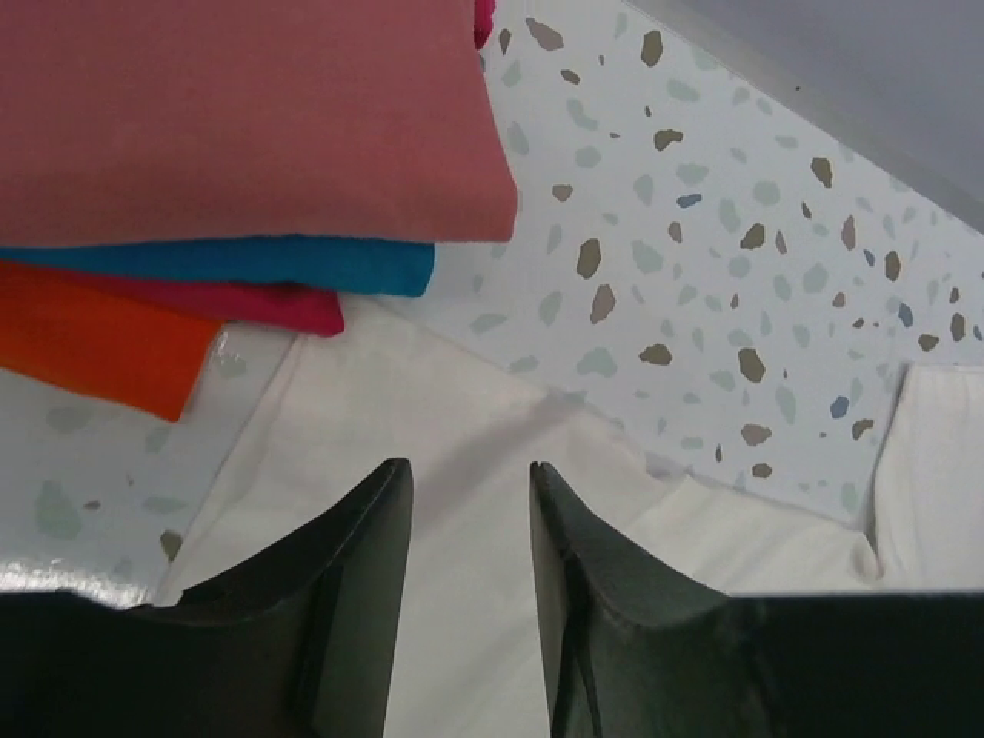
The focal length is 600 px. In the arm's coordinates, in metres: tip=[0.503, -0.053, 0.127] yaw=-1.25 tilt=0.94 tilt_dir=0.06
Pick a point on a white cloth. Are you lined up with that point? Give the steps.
White cloth: pixel (374, 392)
Going straight down, the gripper lands at: (389, 443)
Gap right in the image ~ -0.007 m
Gap up in the image ~ 0.021 m
Image right, in the arm's axes = (cos(yaw), sin(yaw)) = (cos(-1.25), sin(-1.25)) = (0.315, -0.949)
Image up, in the arm's axes = (-sin(yaw), cos(yaw)) = (0.949, 0.315)
Move = gap right * image right + gap up * image up = -0.007 * (0.315, -0.949) + 0.021 * (0.949, 0.315) = (0.018, 0.013) m
Goal = tip + move = (0.503, -0.053) + (0.018, 0.013) = (0.521, -0.040) m
Length of the move = sqrt(0.018**2 + 0.013**2) = 0.022 m
Lined up (within 0.02 m)? 0.022 >= 0.02, so no
